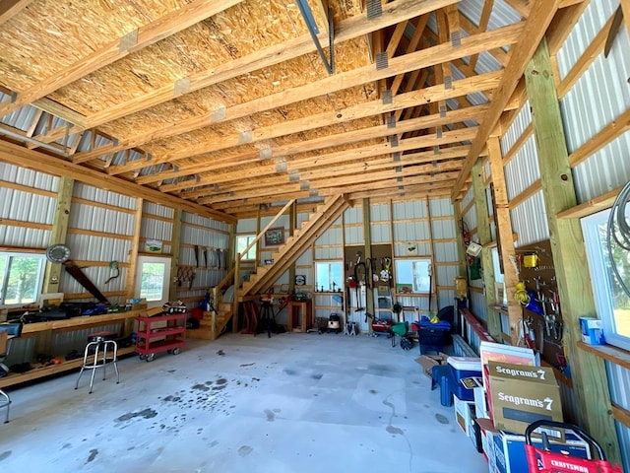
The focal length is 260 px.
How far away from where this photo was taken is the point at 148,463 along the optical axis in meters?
2.39

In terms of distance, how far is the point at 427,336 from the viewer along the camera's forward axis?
5738mm

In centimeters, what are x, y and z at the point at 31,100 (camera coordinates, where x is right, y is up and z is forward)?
(-377, 181, 349)

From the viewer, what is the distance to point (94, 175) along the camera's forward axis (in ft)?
19.1

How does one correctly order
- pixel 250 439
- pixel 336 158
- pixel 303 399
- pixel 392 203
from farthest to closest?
pixel 392 203 > pixel 336 158 > pixel 303 399 > pixel 250 439

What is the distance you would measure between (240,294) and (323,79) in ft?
21.9

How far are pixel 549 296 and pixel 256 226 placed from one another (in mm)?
8923

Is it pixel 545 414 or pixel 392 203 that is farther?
pixel 392 203

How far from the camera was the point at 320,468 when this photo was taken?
92.1 inches

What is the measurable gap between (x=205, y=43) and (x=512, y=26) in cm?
309

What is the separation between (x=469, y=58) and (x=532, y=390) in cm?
433

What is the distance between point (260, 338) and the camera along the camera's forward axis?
743cm

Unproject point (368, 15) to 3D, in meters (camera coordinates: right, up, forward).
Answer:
(0.49, 2.02, 2.39)

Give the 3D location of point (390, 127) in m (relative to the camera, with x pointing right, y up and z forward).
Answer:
(1.21, 1.75, 4.21)

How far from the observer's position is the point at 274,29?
259cm

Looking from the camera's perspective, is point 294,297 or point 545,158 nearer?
point 545,158

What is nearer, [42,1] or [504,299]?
[42,1]

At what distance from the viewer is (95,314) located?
16.4 ft

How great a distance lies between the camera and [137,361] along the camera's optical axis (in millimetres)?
5363

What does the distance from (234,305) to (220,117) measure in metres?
5.87

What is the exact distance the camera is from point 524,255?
3074 millimetres

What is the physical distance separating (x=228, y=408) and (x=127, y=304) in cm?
409

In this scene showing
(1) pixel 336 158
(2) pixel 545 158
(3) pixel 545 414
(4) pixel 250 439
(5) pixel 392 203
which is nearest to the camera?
(3) pixel 545 414
